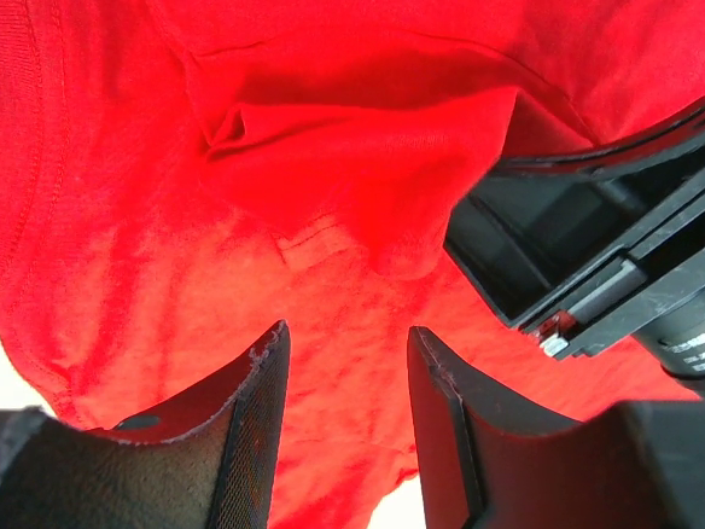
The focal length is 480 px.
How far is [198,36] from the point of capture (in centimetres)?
15.8

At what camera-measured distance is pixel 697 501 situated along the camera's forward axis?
30 mm

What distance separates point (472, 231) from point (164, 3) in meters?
0.134

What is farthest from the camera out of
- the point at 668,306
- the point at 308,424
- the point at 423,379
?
the point at 308,424

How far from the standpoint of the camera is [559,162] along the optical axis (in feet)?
0.552

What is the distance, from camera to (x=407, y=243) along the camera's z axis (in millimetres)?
185

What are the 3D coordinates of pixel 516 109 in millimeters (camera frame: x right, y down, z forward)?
(72, -68, 208)

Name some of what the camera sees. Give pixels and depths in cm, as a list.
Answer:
- red cloth (337, 102): 18.9 cm

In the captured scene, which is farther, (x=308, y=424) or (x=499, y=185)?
(x=308, y=424)

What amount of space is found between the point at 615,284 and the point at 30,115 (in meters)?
0.203

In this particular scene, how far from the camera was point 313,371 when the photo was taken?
10.45 inches

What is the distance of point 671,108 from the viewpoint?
0.250 meters

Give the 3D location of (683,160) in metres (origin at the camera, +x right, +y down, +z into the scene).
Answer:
(0.101, -0.032, 0.142)

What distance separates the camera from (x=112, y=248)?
0.620 ft

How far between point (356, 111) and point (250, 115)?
0.039 m

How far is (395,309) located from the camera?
0.264 metres

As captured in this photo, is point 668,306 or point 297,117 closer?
point 668,306

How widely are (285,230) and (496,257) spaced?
3.45 inches
